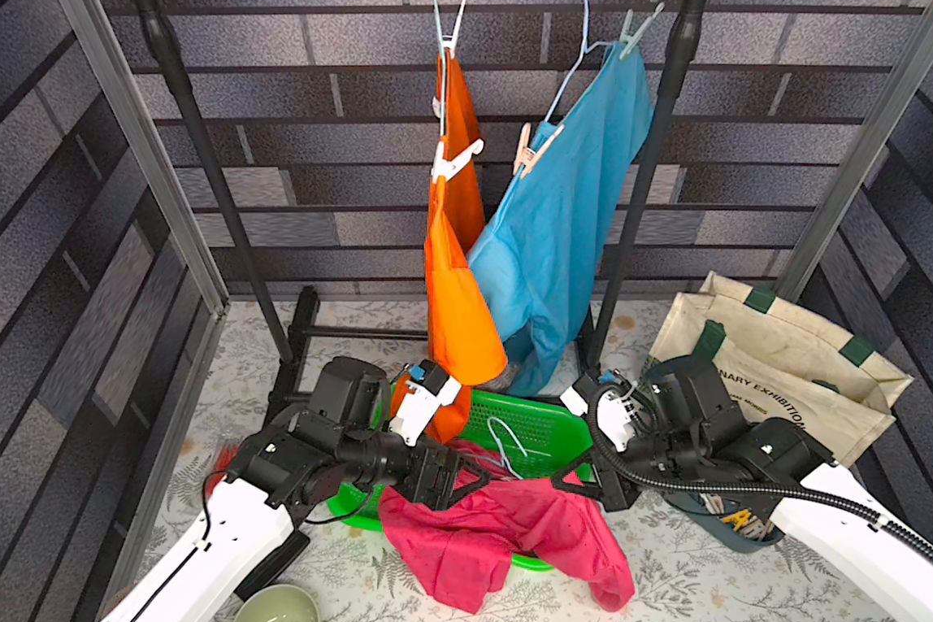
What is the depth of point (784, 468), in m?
0.51
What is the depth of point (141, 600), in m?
0.43
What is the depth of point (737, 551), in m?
0.89
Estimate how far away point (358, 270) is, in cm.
122.6
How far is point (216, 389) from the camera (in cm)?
109.5
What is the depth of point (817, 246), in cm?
113.7
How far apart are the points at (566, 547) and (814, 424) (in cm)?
42.8
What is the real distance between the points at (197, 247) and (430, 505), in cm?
78.9
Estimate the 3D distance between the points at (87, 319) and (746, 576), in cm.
103.9
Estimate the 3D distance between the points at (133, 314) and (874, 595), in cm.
104.3
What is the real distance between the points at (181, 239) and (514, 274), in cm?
76.0
